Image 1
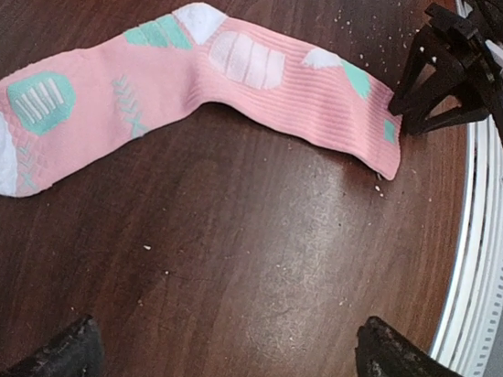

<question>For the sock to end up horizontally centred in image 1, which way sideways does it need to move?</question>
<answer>right</answer>
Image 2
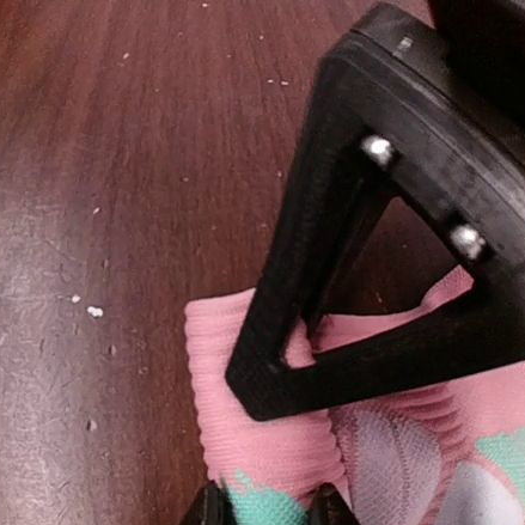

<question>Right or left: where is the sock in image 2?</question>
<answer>right</answer>
